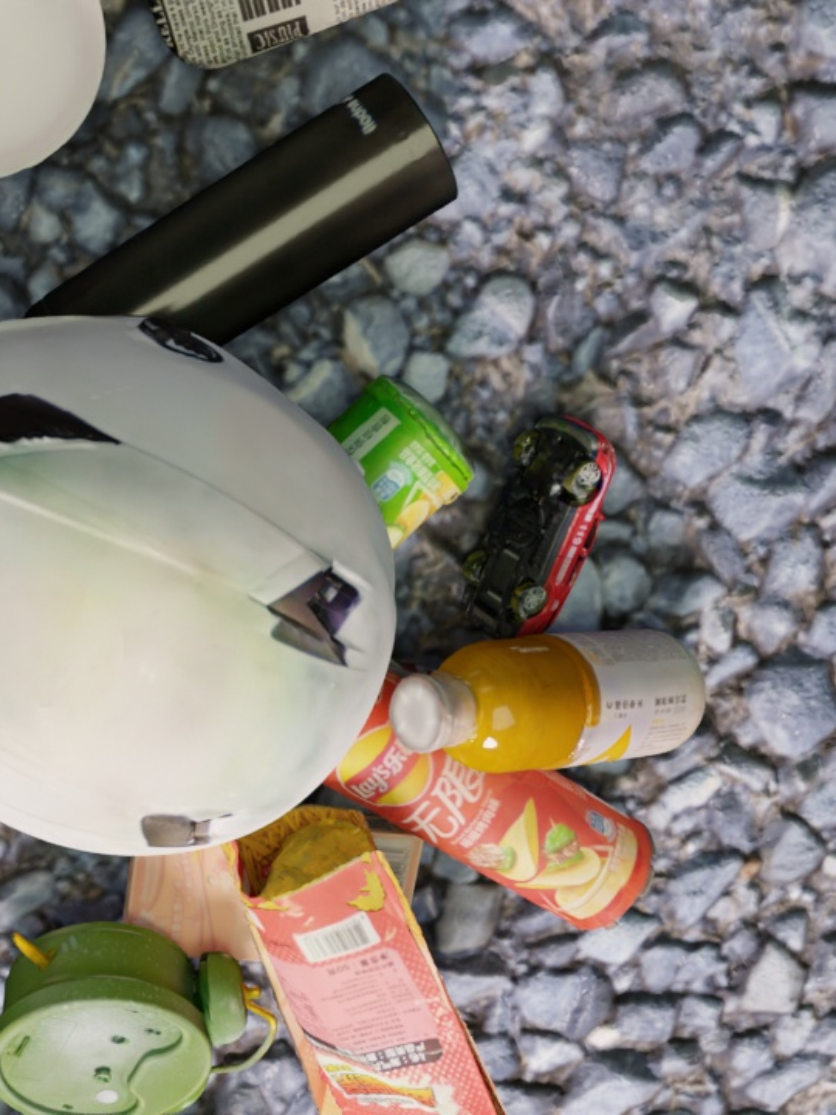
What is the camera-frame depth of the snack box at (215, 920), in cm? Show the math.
Opposite edges: (122, 915), (416, 883)
Real size across the view ≈ 16.2 cm
Size in pixels = sqrt((416 - 122)^2 + (915 - 883)^2) = 296 px
Focal length ≈ 1420 px
Depth = focal length * real size / size in pixels = 1420 * 16.2 / 296 = 77.7 cm
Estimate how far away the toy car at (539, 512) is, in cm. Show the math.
Opposite edges: (583, 423), (494, 637)
Real size across the view ≈ 12.0 cm
Size in pixels = sqrt((583 - 494)^2 + (637 - 423)^2) = 232 px
Depth = focal length * real size / size in pixels = 1420 * 12.0 / 232 = 73.4 cm
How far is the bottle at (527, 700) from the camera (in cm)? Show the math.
Opposite edges: (388, 712), (705, 690)
Real size across the view ≈ 16.0 cm
Size in pixels = sqrt((705 - 388)^2 + (712 - 690)^2) = 318 px
Depth = focal length * real size / size in pixels = 1420 * 16.0 / 318 = 71.4 cm
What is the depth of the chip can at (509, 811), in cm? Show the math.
Opposite edges: (364, 725), (645, 887)
Real size across the view ≈ 17.1 cm
Size in pixels = sqrt((645 - 364)^2 + (887 - 725)^2) = 324 px
Depth = focal length * real size / size in pixels = 1420 * 17.1 / 324 = 74.9 cm
